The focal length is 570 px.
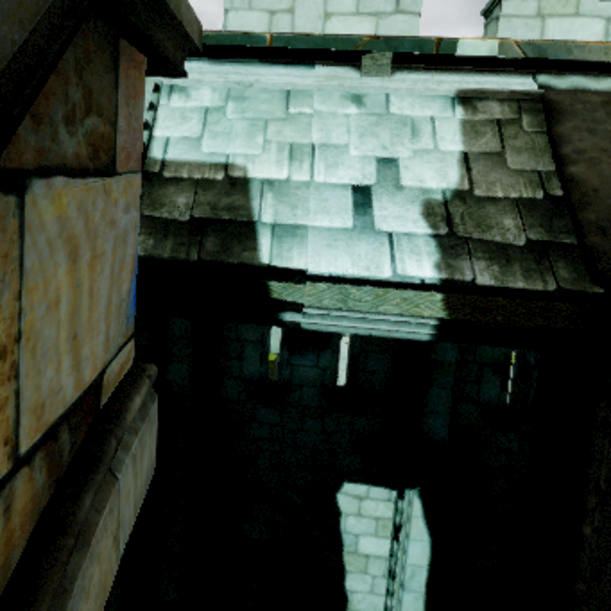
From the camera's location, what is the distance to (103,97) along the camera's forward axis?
1.89 m

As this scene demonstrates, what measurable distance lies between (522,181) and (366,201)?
1.10m

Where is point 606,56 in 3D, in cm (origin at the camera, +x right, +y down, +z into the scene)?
(225, -192, 460)

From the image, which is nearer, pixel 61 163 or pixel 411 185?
pixel 61 163

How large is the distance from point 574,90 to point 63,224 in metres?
4.28

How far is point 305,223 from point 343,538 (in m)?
6.32

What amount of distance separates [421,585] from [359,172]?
6.68 m

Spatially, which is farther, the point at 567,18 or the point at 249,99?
the point at 567,18

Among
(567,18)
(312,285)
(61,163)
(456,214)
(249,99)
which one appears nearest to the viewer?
(61,163)

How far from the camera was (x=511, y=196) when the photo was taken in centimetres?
421

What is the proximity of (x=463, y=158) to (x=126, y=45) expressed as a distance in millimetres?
2876

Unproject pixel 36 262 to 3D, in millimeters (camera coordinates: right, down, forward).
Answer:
(-744, -117, 1488)

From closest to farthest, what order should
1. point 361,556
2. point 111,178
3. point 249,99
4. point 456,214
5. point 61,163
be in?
point 61,163
point 111,178
point 456,214
point 249,99
point 361,556

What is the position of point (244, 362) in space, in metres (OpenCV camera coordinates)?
(-0.90, 0.78, 8.26)

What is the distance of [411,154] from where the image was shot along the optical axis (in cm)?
430

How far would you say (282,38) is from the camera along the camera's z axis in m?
4.44

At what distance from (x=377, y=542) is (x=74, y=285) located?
806 centimetres

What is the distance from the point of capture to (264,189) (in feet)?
13.3

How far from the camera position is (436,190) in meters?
4.19

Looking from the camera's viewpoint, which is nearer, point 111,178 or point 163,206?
point 111,178

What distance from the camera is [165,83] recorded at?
4.41 meters

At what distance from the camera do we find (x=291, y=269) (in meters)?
3.72

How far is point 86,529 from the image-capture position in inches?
74.4
